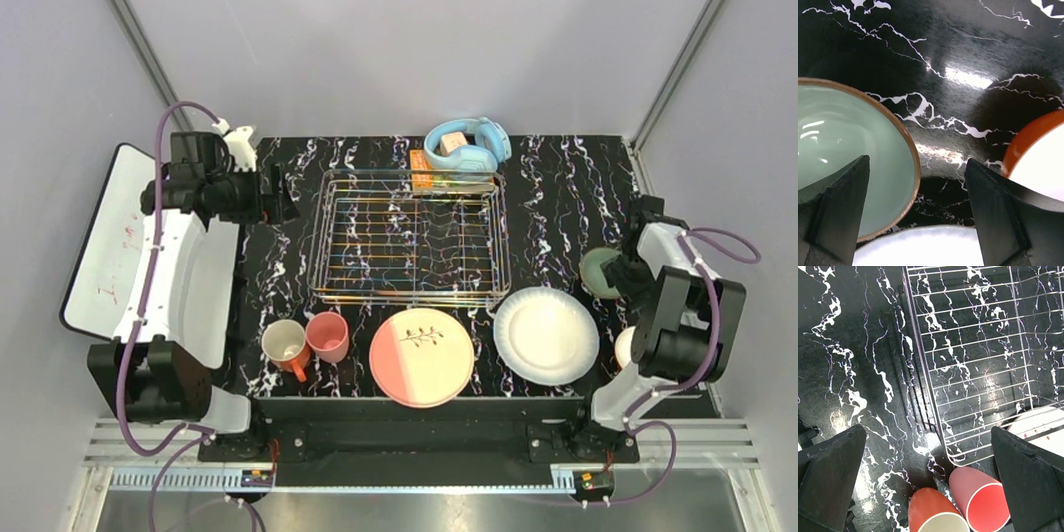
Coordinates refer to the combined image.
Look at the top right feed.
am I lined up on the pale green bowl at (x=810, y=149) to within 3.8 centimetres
No.
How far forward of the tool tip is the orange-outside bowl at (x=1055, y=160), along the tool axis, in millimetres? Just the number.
29
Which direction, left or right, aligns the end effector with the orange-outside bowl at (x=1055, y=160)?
right
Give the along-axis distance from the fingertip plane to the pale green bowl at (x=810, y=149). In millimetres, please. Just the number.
18
